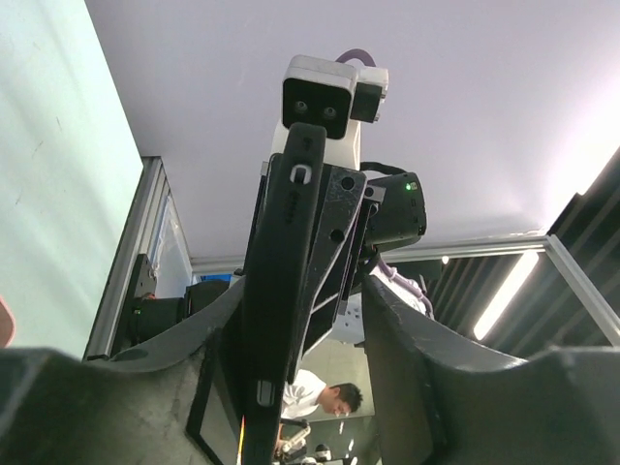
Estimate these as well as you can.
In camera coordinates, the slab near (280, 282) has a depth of 10.1 centimeters.
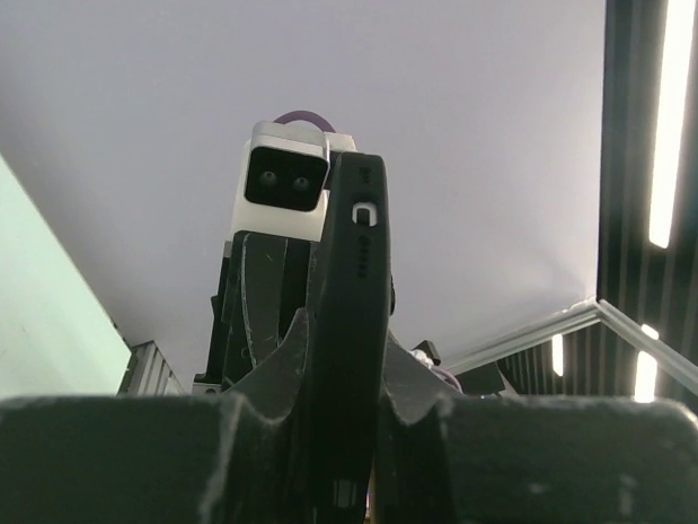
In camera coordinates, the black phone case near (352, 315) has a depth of 8.2 centimeters.
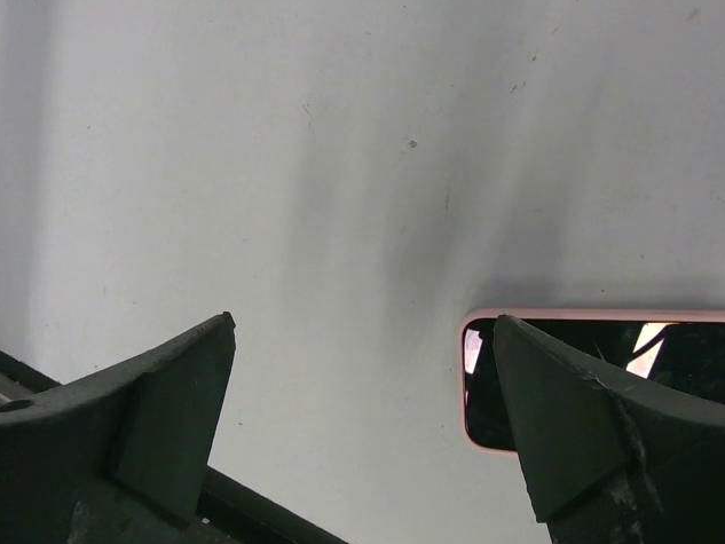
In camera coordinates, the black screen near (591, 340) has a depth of 21.2 centimeters.
